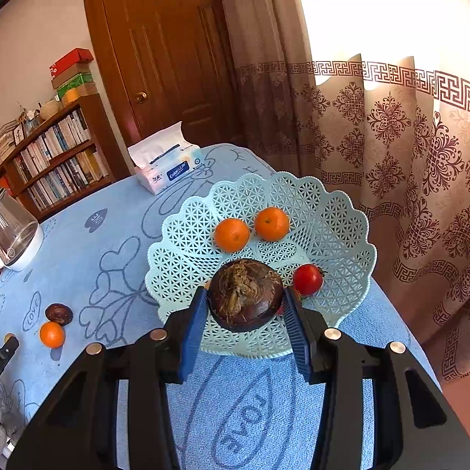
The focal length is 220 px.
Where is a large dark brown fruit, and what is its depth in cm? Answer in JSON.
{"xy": [245, 294], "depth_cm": 10.7}
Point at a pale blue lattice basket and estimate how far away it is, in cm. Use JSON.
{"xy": [340, 231], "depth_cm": 21.9}
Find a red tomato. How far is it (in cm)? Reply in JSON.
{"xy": [307, 278], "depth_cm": 19.3}
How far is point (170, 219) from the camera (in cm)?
24.3
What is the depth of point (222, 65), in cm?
102.9
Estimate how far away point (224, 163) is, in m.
0.43
